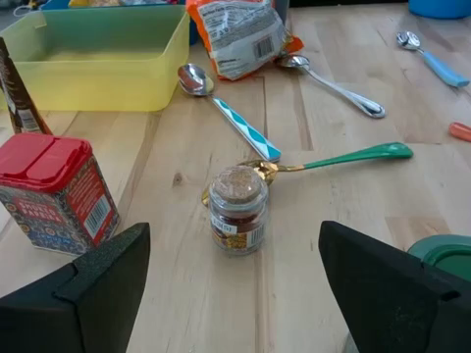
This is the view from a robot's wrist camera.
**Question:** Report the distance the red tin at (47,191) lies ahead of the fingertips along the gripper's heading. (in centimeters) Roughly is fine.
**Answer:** about 8 cm

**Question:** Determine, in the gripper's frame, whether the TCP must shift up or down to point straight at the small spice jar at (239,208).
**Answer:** down

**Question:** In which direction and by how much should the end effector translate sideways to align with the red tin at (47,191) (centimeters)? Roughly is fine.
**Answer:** 11 cm left

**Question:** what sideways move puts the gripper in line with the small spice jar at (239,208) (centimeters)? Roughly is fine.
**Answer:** 1 cm right

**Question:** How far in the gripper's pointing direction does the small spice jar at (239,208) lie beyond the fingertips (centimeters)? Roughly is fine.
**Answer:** about 9 cm

